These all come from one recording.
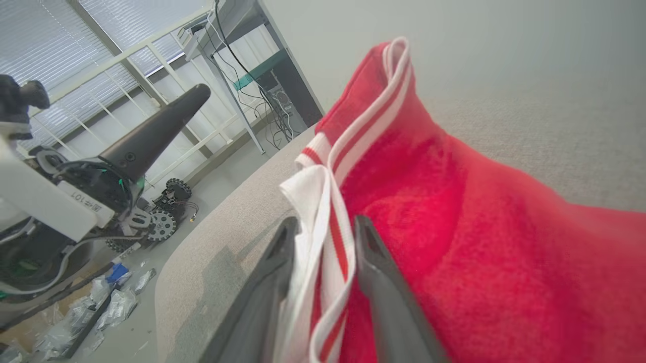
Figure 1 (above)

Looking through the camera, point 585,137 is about 16.8 cm away.
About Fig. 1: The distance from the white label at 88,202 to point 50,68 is 260.7 cm.
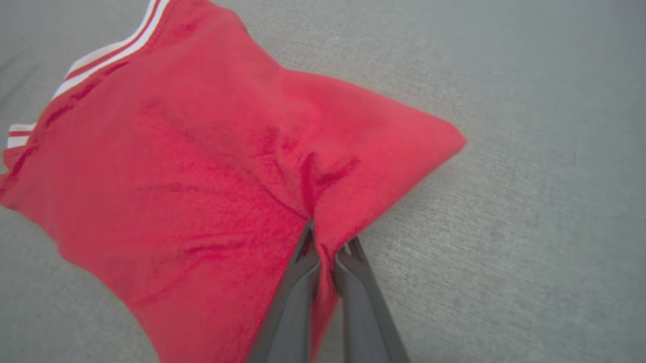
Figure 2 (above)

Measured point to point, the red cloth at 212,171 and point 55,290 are 11.0 cm apart.
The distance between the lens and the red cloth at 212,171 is 13.2 cm.
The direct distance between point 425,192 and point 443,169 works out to 1.6 cm.
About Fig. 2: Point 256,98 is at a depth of 12.8 cm.
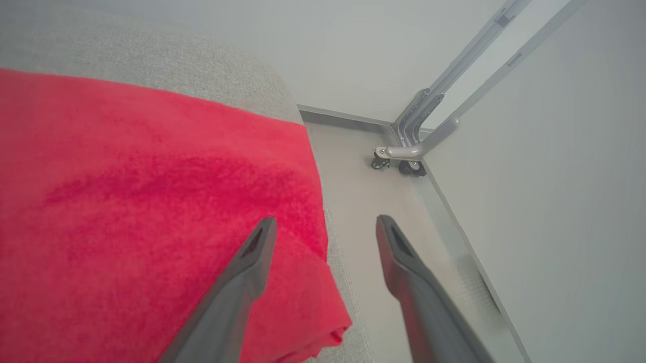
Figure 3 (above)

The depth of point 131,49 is 21.9 cm.
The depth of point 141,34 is 23.9 cm.
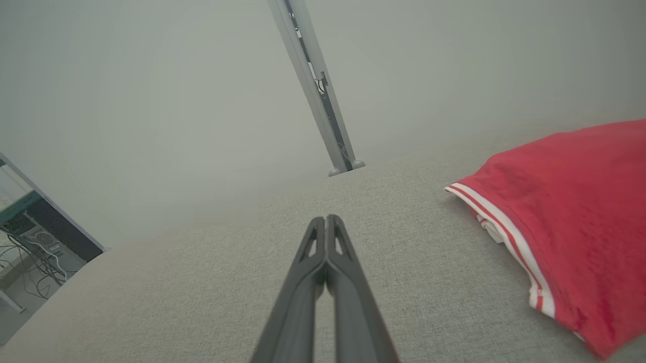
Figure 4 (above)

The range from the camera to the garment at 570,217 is 17.1 cm.
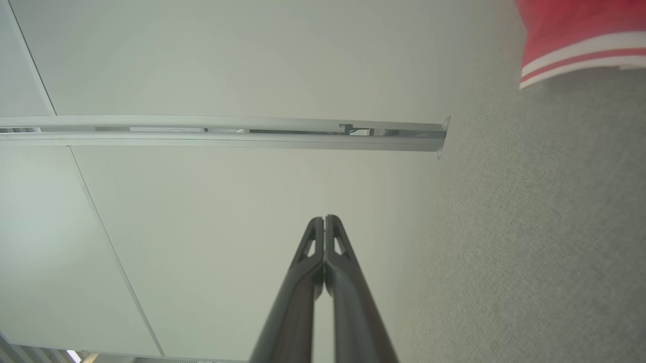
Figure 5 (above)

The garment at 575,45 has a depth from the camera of 11.6 cm.
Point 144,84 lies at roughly 60.3 cm from the camera.
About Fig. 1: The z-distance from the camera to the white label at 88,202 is 14.8 cm.
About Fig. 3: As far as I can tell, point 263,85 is 27.2 cm from the camera.
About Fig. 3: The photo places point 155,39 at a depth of 24.3 cm.
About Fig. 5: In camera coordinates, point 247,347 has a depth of 102.7 cm.
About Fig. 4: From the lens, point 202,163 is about 75.7 cm away.
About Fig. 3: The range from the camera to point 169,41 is 24.9 cm.
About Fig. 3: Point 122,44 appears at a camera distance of 22.0 cm.
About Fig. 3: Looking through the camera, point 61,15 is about 21.1 cm away.
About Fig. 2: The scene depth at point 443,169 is 12.3 cm.
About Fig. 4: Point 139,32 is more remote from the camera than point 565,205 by 40.0 cm.
